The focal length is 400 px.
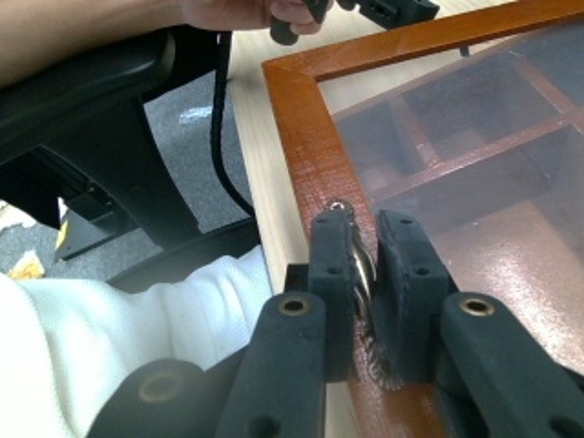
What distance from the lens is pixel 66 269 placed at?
1178 millimetres

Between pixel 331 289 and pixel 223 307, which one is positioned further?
pixel 223 307

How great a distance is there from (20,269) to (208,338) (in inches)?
46.58

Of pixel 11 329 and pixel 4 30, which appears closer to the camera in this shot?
pixel 11 329

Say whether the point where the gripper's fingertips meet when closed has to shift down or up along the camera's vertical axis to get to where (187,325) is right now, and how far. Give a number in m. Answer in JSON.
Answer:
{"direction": "down", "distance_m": 0.074}

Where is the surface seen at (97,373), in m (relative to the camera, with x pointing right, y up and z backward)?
(-0.123, -0.098, -0.263)

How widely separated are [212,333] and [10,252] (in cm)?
127.7

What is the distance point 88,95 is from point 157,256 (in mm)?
199

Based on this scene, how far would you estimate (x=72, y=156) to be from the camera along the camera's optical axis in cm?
37.6

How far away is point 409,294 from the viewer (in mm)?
76

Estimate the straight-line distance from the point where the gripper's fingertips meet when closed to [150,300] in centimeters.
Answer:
25.1

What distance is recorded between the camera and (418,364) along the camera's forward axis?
8.1 cm

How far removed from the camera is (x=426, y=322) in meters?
0.077

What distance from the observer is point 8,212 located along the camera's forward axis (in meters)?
1.419

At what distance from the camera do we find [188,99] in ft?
4.734

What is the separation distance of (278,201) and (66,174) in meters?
1.026

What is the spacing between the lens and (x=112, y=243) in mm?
1173

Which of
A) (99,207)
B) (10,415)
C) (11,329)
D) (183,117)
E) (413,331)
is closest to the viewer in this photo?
(413,331)

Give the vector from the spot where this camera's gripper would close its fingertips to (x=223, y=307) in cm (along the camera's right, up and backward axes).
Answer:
(-7.0, -6.1, -19.9)

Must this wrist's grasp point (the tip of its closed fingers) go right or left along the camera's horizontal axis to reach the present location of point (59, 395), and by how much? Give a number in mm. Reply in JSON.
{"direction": "left", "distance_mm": 160}

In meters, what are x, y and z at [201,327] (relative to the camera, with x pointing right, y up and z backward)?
(-0.067, -0.082, -0.306)

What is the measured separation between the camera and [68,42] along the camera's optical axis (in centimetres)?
32.2

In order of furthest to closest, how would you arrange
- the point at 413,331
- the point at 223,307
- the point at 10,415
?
the point at 223,307 > the point at 10,415 > the point at 413,331

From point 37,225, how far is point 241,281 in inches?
49.40

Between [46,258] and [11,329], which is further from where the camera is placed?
[46,258]

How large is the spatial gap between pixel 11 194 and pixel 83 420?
3.325 feet

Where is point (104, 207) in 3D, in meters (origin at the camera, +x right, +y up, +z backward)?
(-0.544, 0.035, -1.212)
